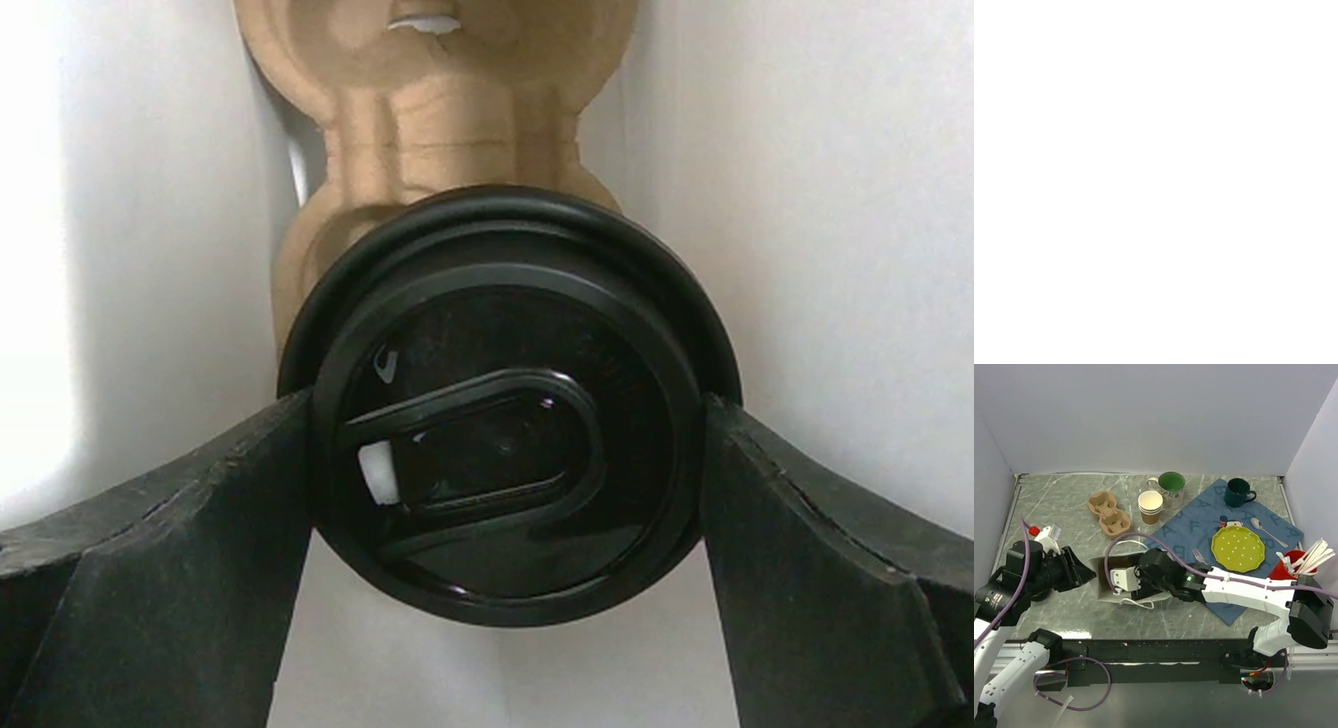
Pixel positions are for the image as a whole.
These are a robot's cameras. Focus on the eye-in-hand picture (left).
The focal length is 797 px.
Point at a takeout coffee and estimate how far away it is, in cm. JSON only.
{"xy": [502, 341], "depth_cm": 13.1}
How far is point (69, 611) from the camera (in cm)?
7.0
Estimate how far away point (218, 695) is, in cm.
10.2
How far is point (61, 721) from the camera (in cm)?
6.9
